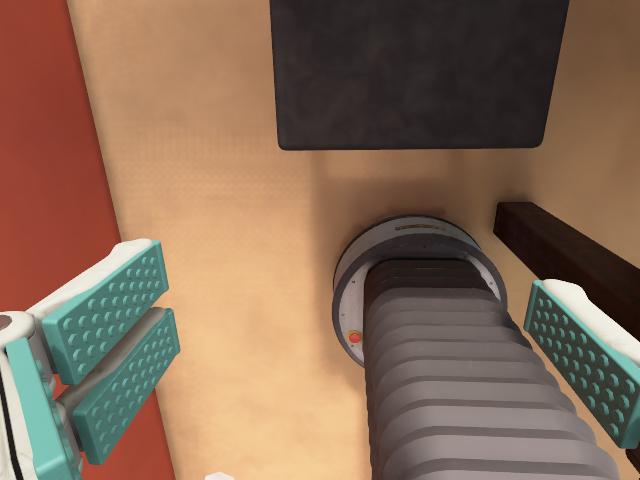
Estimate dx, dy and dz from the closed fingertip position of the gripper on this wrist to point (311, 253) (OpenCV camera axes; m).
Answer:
(-0.038, 0.026, 1.191)

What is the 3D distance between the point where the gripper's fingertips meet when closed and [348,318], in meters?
1.019

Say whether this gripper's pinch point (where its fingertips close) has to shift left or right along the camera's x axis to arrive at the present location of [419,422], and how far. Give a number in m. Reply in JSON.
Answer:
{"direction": "right", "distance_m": 0.132}

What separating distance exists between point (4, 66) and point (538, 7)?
1109mm

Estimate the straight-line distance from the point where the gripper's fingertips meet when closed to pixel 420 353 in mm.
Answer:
596

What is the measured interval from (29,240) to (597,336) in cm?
117.4

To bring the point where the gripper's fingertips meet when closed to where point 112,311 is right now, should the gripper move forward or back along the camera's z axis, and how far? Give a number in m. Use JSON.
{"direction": "back", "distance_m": 0.029}

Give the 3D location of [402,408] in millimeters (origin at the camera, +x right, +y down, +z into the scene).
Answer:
(125, 255, 581)

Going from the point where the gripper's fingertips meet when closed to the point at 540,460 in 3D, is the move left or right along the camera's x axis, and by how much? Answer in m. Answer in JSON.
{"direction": "right", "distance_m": 0.268}

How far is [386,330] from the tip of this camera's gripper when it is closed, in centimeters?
67.9

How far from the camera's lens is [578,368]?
0.100 m

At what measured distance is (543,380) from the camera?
0.618m

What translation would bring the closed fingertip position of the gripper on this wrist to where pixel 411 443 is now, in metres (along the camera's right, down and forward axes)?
(0.114, 0.251, 0.381)

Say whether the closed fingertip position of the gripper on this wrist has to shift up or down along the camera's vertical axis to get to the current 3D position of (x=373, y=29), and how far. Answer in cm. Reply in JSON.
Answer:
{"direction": "up", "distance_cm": 36.6}

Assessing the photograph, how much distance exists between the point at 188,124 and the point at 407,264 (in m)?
0.785

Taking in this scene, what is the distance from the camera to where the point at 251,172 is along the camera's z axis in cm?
123.0

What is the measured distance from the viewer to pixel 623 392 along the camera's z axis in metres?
0.084

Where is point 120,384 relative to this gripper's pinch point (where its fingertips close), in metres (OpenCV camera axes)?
(-0.063, 0.019, -0.025)

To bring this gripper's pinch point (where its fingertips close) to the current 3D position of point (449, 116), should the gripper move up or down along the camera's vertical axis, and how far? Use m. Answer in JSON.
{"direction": "up", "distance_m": 0.237}

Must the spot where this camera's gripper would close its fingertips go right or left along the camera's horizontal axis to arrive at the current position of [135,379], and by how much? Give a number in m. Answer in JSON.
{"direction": "left", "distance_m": 0.062}
